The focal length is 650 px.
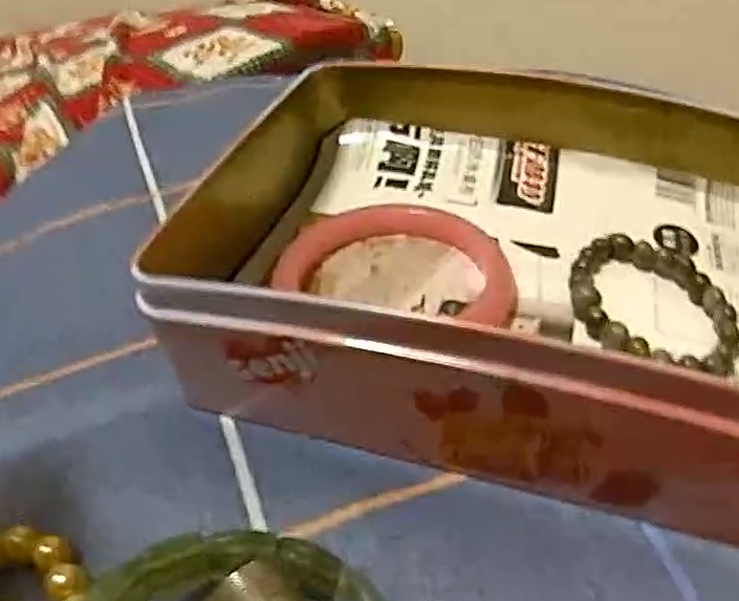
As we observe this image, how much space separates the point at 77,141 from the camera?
315 mm

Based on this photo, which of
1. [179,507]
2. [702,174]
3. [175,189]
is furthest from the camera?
[175,189]

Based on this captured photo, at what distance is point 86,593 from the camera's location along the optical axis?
13.4 centimetres

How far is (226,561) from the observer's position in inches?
5.19

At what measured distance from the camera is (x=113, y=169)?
11.43 inches

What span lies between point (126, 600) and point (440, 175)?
0.654 feet

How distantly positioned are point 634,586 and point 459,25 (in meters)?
1.402

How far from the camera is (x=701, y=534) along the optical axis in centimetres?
13.9

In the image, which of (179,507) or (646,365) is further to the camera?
(179,507)

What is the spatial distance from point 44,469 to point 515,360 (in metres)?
0.136

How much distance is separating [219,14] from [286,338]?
48.7cm

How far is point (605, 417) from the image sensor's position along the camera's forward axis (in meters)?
0.130

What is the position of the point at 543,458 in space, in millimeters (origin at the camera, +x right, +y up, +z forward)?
(42, -35, 146)

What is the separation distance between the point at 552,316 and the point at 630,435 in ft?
0.238

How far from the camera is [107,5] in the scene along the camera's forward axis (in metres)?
1.700

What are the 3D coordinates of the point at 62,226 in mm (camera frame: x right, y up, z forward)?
(-132, 37, 260)

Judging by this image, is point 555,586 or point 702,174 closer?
point 555,586

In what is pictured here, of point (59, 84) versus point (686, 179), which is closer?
point (686, 179)

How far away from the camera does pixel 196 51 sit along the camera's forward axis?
45.1cm

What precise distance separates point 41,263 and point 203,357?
0.404 ft

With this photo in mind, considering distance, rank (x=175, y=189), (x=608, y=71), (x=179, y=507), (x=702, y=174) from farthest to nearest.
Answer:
(x=608, y=71) > (x=175, y=189) > (x=702, y=174) > (x=179, y=507)

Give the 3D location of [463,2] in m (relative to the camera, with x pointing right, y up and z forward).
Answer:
(0.238, 0.656, 1.302)

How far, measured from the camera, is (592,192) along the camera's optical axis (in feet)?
0.812
